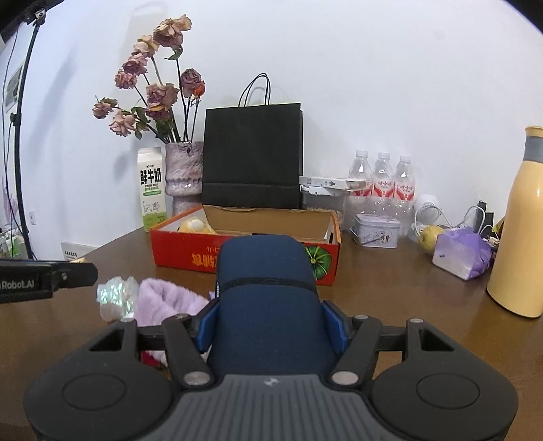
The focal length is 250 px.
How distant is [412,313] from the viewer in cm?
30.7

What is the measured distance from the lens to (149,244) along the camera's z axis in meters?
0.555

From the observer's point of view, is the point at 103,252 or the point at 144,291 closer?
the point at 144,291

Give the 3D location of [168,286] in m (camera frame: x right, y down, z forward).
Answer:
(-0.098, 0.039, 0.221)

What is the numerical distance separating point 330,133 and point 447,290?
1.616 ft

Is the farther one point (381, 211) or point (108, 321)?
point (381, 211)

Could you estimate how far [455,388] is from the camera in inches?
1.66

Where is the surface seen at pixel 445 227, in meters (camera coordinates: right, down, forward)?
(0.490, -0.049, 0.592)

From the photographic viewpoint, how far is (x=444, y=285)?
14.71 inches

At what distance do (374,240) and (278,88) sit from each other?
1.602 feet

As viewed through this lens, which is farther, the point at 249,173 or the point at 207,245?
the point at 249,173

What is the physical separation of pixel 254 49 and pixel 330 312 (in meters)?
0.772

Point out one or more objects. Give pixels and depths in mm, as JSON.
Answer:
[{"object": "tin", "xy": [375, 230], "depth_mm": 550}, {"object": "lilac fluffy cloth", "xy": [163, 299], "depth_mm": 206}, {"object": "purple bag", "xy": [463, 251], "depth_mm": 388}, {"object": "pear", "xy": [429, 237], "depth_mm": 489}, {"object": "shiny crumpled bag", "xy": [115, 295], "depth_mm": 254}, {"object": "red cardboard box", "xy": [190, 260], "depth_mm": 418}]

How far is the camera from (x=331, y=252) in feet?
1.201

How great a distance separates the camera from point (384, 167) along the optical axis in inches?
23.97

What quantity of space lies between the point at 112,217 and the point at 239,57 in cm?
76.7

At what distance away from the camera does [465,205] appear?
1.949 feet

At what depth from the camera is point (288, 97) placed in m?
0.617
